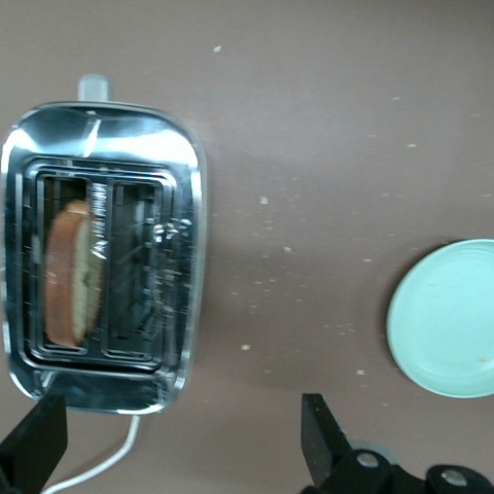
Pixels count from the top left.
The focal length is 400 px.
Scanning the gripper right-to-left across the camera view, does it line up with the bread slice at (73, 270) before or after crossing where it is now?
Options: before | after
after

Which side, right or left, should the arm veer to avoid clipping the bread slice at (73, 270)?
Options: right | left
right

